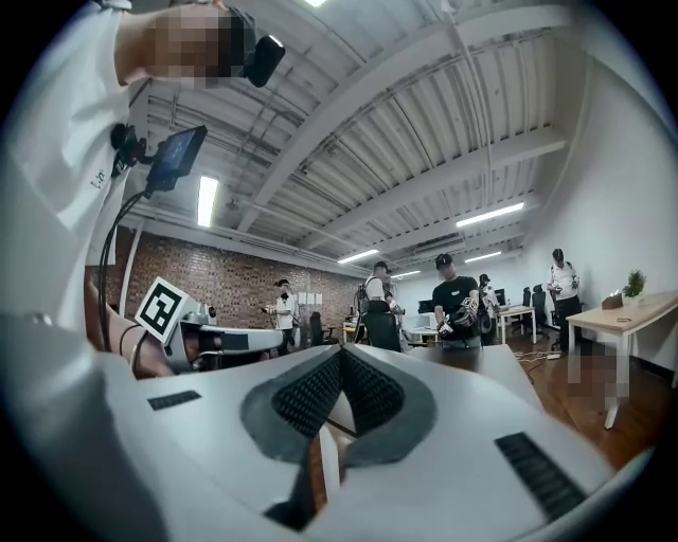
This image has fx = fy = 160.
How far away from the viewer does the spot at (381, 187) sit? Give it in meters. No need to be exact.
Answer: 2.39
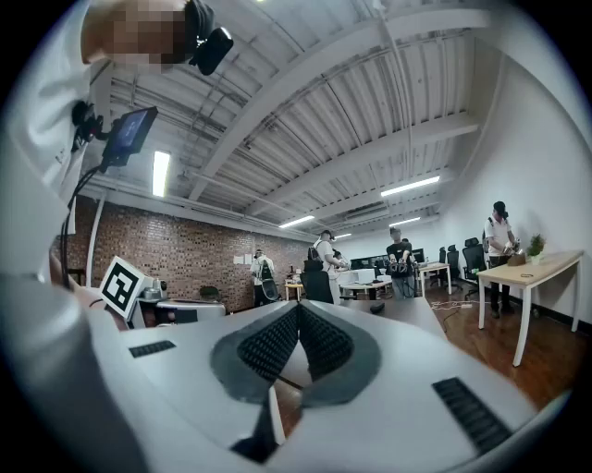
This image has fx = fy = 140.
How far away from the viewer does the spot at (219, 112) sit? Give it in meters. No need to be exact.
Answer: 1.30
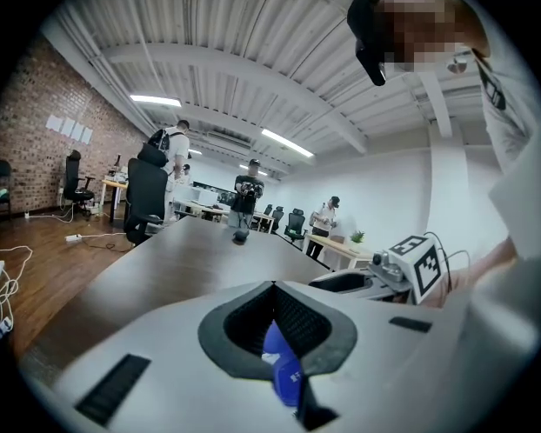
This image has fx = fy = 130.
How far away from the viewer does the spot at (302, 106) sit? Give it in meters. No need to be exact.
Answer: 1.65
